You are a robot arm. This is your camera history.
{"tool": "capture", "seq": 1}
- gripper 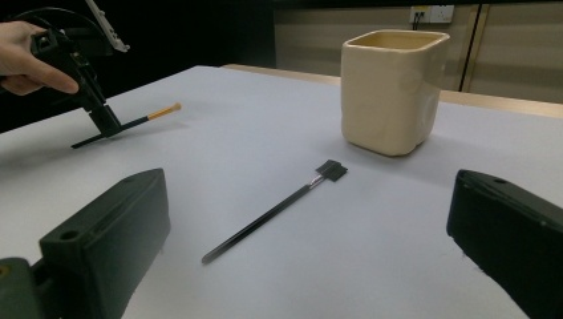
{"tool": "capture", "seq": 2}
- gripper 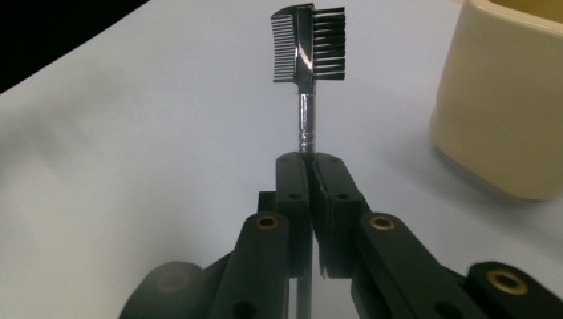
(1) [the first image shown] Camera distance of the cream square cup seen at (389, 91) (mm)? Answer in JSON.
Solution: {"answer_mm": 262}
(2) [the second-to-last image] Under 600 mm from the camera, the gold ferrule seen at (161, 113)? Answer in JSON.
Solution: {"answer": true}
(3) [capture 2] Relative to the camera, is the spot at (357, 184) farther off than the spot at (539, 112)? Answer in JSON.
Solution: {"answer": true}
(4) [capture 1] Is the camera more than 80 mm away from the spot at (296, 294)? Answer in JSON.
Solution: {"answer": true}
